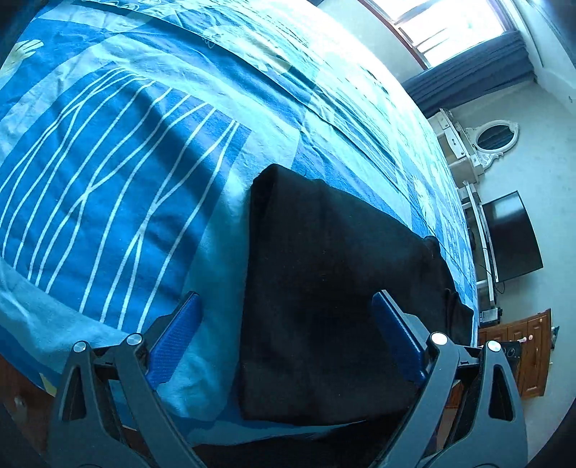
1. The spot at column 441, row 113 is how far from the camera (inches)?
Around 86 inches.
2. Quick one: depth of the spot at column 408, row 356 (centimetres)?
Its depth is about 7 centimetres.
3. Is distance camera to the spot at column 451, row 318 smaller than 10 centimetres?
No
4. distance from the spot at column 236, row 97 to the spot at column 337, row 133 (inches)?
Just about 5 inches.
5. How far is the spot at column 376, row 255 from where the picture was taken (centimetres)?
Depth: 15 centimetres.
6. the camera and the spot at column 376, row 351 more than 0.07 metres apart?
Yes
